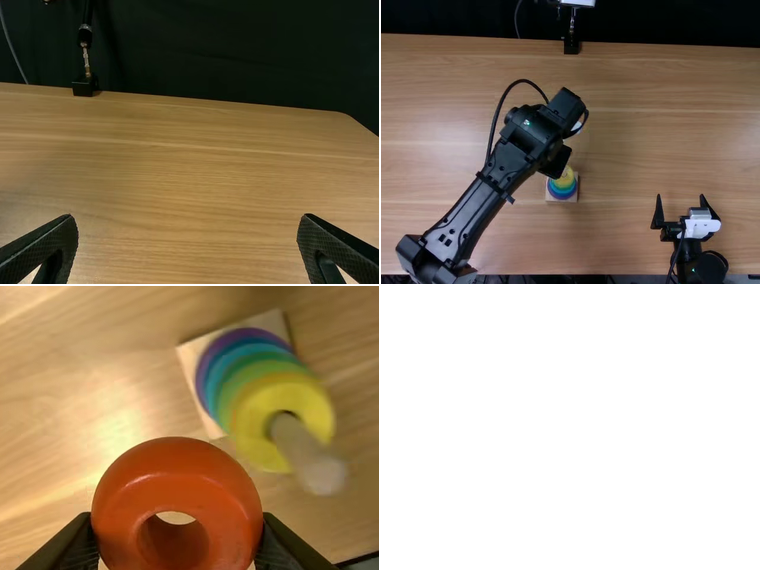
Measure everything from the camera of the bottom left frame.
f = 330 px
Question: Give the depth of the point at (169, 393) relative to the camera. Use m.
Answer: 0.290 meters

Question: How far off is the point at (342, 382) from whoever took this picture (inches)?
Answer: 11.3 inches

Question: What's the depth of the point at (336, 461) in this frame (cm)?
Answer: 10.8 centimeters

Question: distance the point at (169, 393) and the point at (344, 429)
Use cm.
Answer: 15.8 centimeters

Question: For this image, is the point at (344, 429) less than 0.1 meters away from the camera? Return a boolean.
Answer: False

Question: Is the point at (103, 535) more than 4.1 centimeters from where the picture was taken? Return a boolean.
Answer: True

